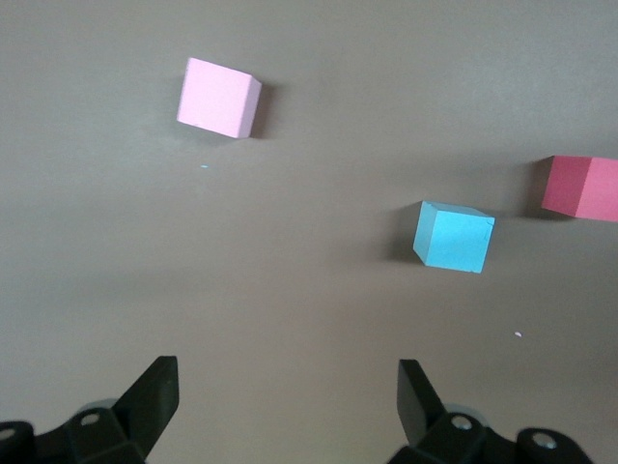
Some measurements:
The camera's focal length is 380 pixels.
<question>Say how far the tool tip is from the matte light blue foam cube at pixel (454, 234).</question>
<answer>roughly 27.2 centimeters</answer>
<question>The matte pink foam cube at pixel (219, 96), left of the hand or right of it?</question>
<answer>left</answer>
<question>in gripper frame, up/down to the matte pink foam cube at pixel (219, 96)?</question>
<answer>17.7 centimeters up</answer>
<question>From this vantage point, how far off is the matte pink foam cube at pixel (219, 96)?</question>
<answer>roughly 35.1 centimeters</answer>
